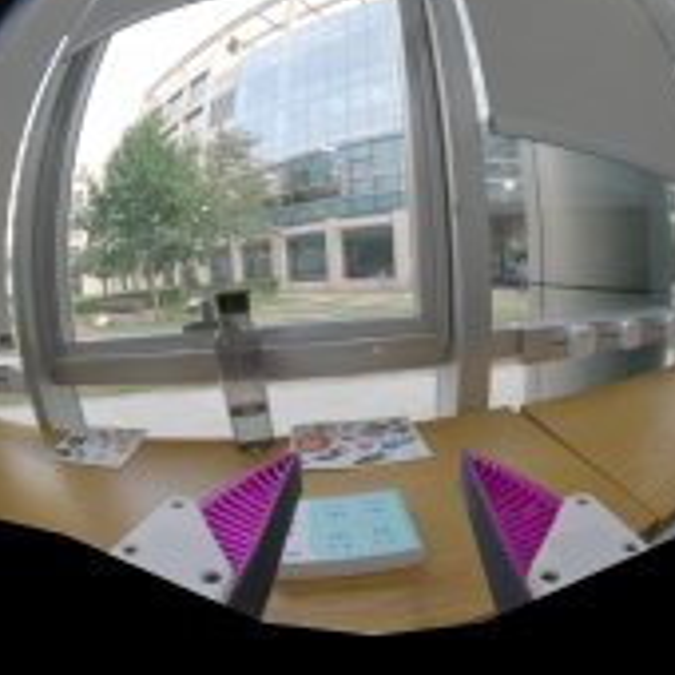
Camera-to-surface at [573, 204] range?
~1.046 m
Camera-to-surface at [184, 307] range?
~0.641 m
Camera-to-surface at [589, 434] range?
~0.439 m
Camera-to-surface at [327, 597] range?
~0.250 m
